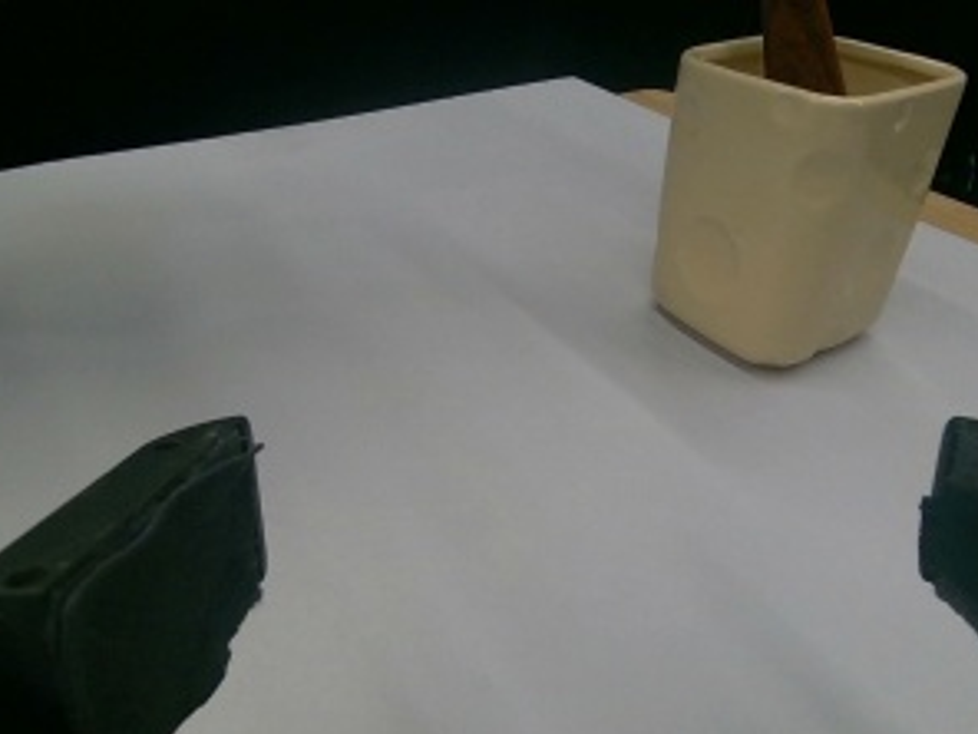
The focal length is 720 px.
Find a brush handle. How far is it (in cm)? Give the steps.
Location: (801, 57)
Opposite edges: (764, 47), (834, 47)
Size in pixels = 834 − 764 = 70 px
Real size ≈ 2.3 cm
Depth = focal length × real size ÷ size in pixels = 720 × 2.3 ÷ 70 = 23.7 cm
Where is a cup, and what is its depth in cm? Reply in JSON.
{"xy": [801, 166], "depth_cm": 23.9}
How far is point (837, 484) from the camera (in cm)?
24.7
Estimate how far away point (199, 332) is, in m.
0.32
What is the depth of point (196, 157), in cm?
47.0
